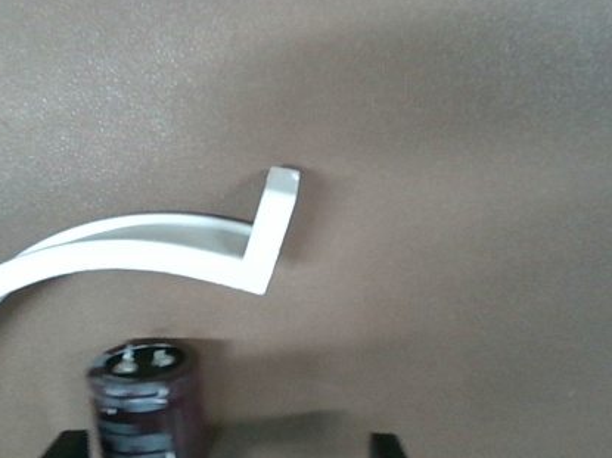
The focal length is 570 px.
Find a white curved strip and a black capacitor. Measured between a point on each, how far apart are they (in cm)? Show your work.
White curved strip: at (221, 251), depth: about 13.4 cm
Black capacitor: at (146, 379), depth: about 13.6 cm
Offset across the image: about 3.5 cm
Depth offset = 13.6 - 13.4 = 0.2 cm
Total distance = sqrt(offset across the image^2 + depth offset^2) = sqrt(3.5^2 + 0.2^2) = 3.5 cm
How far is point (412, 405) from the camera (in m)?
0.165
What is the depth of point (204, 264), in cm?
13.3
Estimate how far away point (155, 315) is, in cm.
16.5
